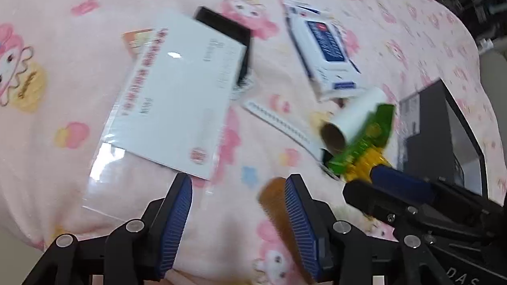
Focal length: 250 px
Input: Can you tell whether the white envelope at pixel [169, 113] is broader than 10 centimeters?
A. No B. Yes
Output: A
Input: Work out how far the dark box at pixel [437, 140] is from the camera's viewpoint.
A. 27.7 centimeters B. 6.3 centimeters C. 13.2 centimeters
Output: A
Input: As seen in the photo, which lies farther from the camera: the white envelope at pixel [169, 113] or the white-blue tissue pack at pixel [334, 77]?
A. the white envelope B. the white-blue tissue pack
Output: B
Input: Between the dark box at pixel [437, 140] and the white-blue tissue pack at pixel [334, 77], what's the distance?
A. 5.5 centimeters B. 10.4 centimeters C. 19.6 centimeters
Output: C
